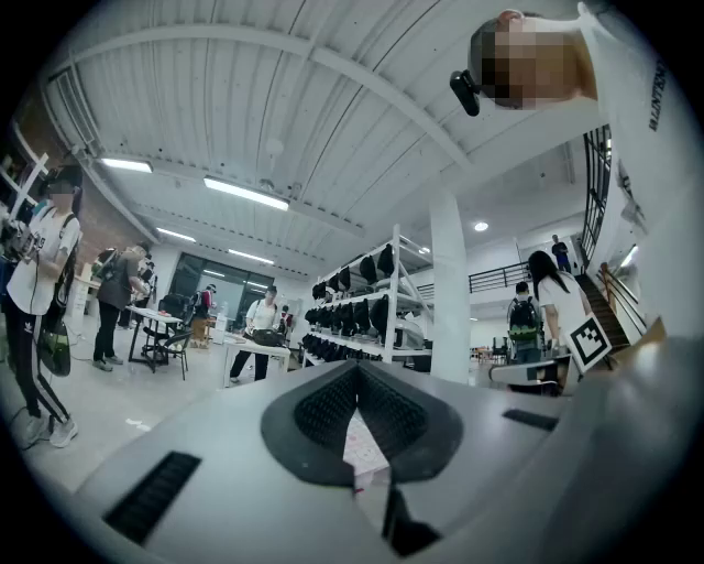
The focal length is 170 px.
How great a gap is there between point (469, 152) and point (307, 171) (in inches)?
76.39

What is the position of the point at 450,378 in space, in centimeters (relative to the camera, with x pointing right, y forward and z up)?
(72.3, 104.1, -74.9)

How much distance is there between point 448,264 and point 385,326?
31.38 inches

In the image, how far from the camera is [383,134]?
1.375 metres

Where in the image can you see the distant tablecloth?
[364,447]

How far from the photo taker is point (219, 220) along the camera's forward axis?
302.0 centimetres

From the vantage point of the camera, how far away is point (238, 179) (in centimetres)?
196.7

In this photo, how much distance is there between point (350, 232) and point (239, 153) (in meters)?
2.059

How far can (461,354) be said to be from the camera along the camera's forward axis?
3.500 feet

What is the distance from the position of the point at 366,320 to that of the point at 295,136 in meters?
2.037

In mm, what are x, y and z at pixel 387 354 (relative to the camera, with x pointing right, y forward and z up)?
(221, 1035, -499)

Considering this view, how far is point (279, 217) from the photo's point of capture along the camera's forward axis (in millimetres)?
2894

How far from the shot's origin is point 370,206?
2.437 m

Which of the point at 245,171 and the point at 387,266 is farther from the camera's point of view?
the point at 245,171

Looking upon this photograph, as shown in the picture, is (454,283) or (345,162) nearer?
(454,283)

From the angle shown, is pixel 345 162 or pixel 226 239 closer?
pixel 345 162

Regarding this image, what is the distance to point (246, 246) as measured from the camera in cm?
389.8

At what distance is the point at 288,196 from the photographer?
235.5 cm
